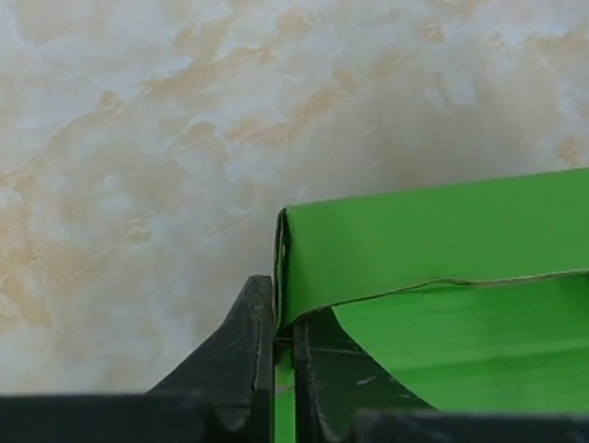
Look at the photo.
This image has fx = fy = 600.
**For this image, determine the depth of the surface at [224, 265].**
9 inches

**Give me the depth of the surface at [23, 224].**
8 inches

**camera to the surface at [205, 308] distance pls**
9 inches

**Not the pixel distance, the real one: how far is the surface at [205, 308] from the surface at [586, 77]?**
8 inches

